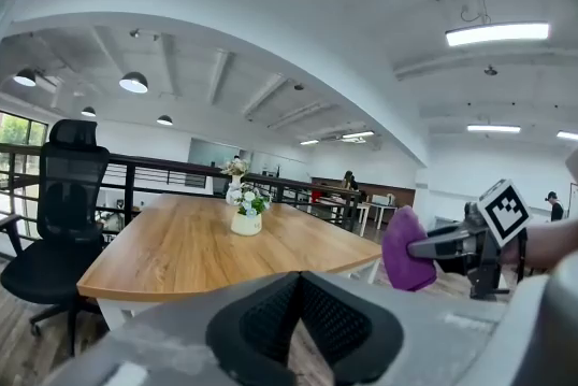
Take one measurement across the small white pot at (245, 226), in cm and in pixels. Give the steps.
Actual size ≈ 11.5 cm
Opposite edges: (231, 224), (261, 224)
Size in the image = 261 - 231 = 30 px
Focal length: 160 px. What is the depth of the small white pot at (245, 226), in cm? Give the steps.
Depth = focal length · actual size / size in the image = 160 · 11.5 / 30 = 61.3 cm
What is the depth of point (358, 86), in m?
1.986
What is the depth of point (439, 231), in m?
0.227
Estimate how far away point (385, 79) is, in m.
2.385
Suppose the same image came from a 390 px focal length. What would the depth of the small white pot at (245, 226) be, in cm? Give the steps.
Depth = focal length · actual size / size in the image = 390 · 11.5 / 30 = 149.5 cm
